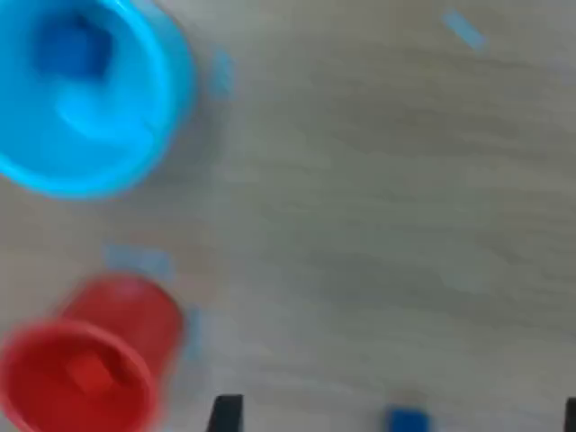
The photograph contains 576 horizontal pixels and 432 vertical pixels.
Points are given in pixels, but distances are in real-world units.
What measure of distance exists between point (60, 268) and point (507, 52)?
0.293m

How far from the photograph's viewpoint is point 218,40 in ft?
0.965

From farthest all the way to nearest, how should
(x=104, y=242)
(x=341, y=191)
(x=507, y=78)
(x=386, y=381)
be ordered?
1. (x=386, y=381)
2. (x=104, y=242)
3. (x=341, y=191)
4. (x=507, y=78)

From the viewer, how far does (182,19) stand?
11.45 inches

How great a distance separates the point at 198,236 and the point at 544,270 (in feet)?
0.684

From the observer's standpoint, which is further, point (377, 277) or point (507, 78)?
point (377, 277)

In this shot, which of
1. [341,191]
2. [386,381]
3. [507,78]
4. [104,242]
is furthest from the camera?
[386,381]

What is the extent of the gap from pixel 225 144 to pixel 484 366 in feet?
0.715

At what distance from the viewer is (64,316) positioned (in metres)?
0.303

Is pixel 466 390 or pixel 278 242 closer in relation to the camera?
pixel 278 242

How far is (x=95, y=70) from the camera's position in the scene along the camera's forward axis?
28.4 centimetres

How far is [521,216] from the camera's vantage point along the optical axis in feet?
1.039

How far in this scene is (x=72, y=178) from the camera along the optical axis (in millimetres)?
252

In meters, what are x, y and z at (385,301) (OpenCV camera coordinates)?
(0.062, 0.052, 0.346)

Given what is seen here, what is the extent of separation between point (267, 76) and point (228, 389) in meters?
0.215

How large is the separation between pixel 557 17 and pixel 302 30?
0.126 meters

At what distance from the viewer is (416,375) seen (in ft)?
1.200

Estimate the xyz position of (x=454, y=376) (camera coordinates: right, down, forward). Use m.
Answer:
(0.110, 0.104, 0.363)

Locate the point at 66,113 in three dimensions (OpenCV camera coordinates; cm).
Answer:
(-12.2, -5.8, 30.7)

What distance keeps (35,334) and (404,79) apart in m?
0.237

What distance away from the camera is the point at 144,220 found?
1.112ft

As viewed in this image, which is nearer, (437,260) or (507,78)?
(507,78)

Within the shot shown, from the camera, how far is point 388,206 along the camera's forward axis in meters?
0.321
